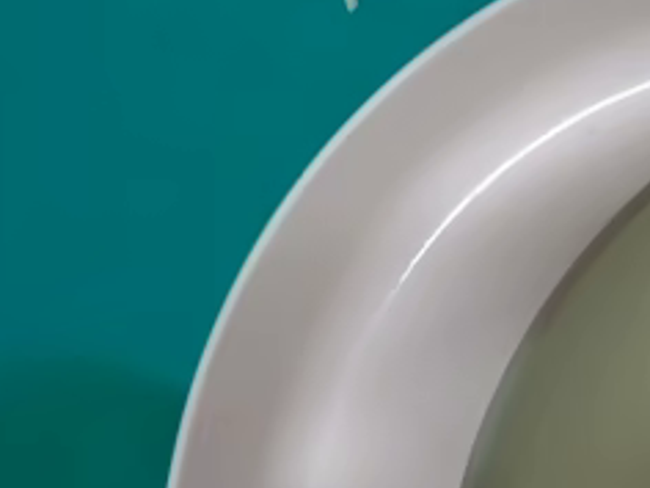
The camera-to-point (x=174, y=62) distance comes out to 16.6 centimetres.
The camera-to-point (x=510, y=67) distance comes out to 12.1 centimetres.
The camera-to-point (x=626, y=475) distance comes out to 11.2 centimetres.
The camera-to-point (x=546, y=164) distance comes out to 12.5 centimetres.
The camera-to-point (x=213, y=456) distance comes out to 13.3 centimetres.
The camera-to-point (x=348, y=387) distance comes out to 13.2 centimetres.
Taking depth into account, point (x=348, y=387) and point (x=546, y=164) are 4.3 centimetres apart.
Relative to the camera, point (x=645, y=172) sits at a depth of 12.1 centimetres.
